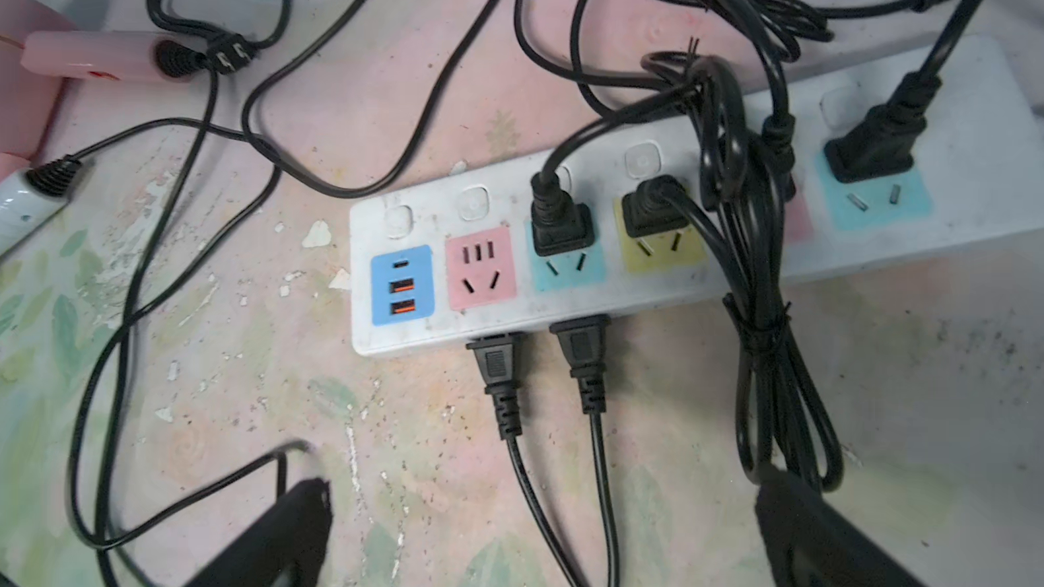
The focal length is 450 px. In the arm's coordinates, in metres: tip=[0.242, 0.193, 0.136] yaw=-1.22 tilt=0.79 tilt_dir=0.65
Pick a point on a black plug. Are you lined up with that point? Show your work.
Black plug: pixel (871, 152)
Going straight down, the gripper lands at: (603, 433)
Error right in the image ≈ 0.109 m
Error up in the image ≈ 0.099 m
Image right, in the arm's axes = (cos(yaw), sin(yaw)) = (cos(-1.22), sin(-1.22)) = (0.344, -0.939)
Image up, in the arm's axes = (-sin(yaw), cos(yaw)) = (0.939, 0.344)
Move = error right * image right + error up * image up = 0.109 * (0.344, -0.939) + 0.099 * (0.939, 0.344) = (0.130, -0.068) m
New position = tip + move = (0.242, 0.193) + (0.130, -0.068) = (0.372, 0.125) m
Length of the move = sqrt(0.130^2 + (-0.068)^2) = 0.147 m
Lined up (within 0.02 m)? 0.147 >= 0.02, so no
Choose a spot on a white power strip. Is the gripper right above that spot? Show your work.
White power strip: pixel (449, 273)
Going straight down, the gripper lands at: (603, 433)
Error right in the image ≈ -0.069 m
Error up in the image ≈ 0.067 m
Image right, in the arm's axes = (cos(yaw), sin(yaw)) = (cos(-1.22), sin(-1.22)) = (0.344, -0.939)
Image up, in the arm's axes = (-sin(yaw), cos(yaw)) = (0.939, 0.344)
Move = error right * image right + error up * image up = -0.069 * (0.344, -0.939) + 0.067 * (0.939, 0.344) = (0.039, 0.088) m
New position = tip + move = (0.242, 0.193) + (0.039, 0.088) = (0.281, 0.281) m
Length of the move = sqrt(0.039^2 + 0.088^2) = 0.096 m
Lined up (within 0.02 m)? 0.096 >= 0.02, so no
